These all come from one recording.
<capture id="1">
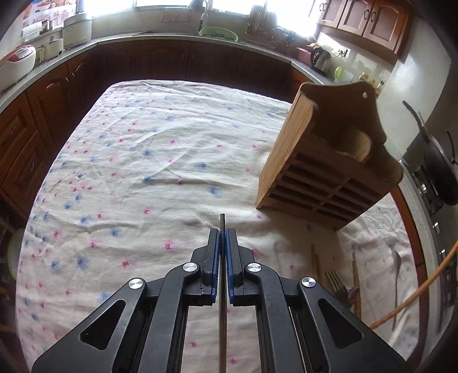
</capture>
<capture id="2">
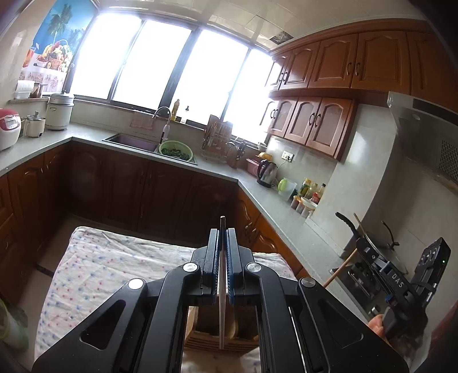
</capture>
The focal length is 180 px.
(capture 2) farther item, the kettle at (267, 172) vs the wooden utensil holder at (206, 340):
The kettle.
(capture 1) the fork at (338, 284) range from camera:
6.6 in.
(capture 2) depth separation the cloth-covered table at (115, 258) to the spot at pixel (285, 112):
41.9 in.
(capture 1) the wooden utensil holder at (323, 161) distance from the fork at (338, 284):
6.5 in.
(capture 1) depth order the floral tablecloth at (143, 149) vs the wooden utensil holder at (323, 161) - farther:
The floral tablecloth.
